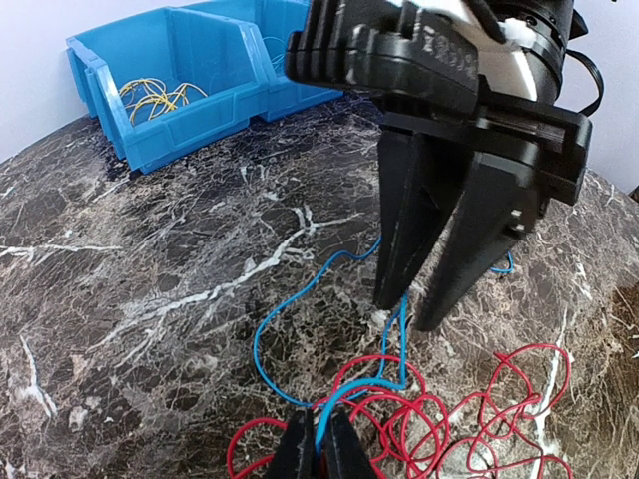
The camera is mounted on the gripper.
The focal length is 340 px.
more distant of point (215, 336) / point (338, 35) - Point (215, 336)
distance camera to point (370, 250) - 0.253 m
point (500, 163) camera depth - 0.107 m
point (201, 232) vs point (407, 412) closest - Point (407, 412)
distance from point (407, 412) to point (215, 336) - 0.123 m
